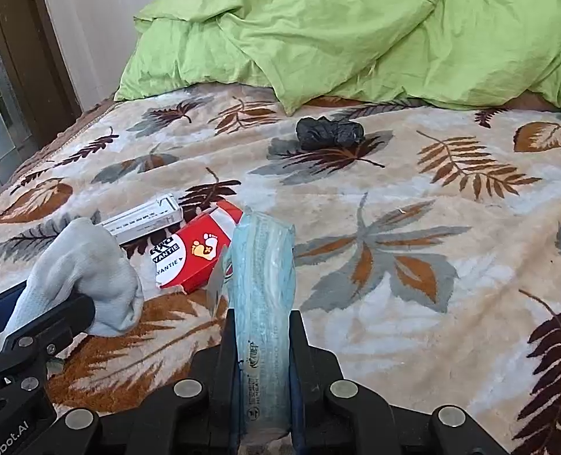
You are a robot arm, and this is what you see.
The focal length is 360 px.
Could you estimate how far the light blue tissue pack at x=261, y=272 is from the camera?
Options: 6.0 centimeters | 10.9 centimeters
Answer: 10.9 centimeters
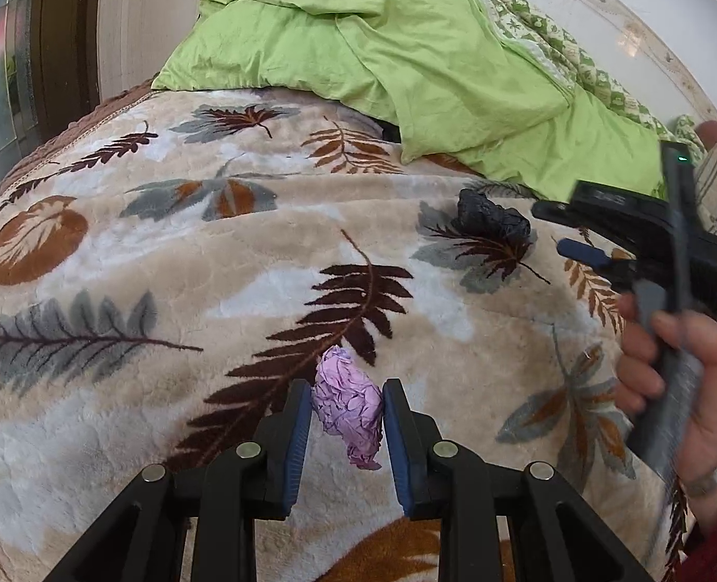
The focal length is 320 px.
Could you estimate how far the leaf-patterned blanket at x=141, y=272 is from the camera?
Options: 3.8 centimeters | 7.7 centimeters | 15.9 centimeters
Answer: 15.9 centimeters
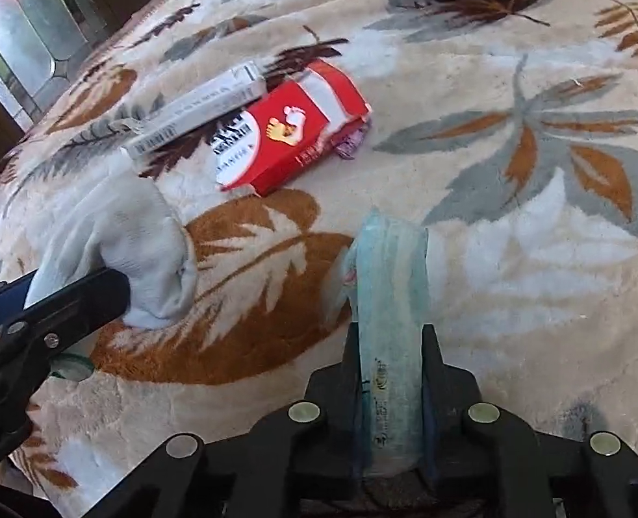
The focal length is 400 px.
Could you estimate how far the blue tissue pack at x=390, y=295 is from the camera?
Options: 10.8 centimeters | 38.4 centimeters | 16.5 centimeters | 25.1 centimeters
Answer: 10.8 centimeters
